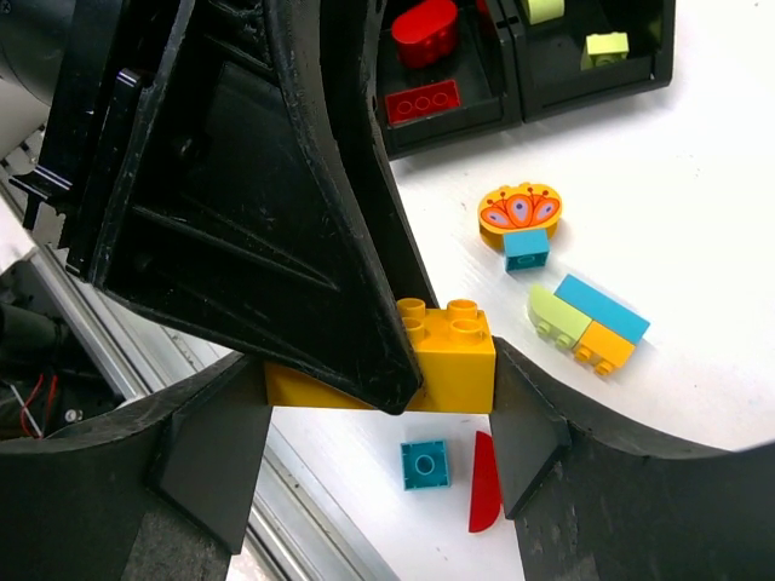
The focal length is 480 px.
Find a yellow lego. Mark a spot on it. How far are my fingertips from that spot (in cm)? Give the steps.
Where the fingertips would meet: pixel (379, 348), depth ≈ 14.9 cm
Yellow lego: pixel (601, 347), depth ≈ 31.9 cm
Forward = object depth - fingertip depth = 31.9 - 14.9 = 17.0 cm
Right of the fingertips ≈ 14.3 cm
Down from the fingertips ≈ 2.2 cm
Total distance = √(forward² + right² + down²) = √(17.0² + 14.3² + 2.2²) = 22.3 cm
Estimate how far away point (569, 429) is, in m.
0.08
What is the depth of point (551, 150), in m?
0.41
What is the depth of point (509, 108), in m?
0.38
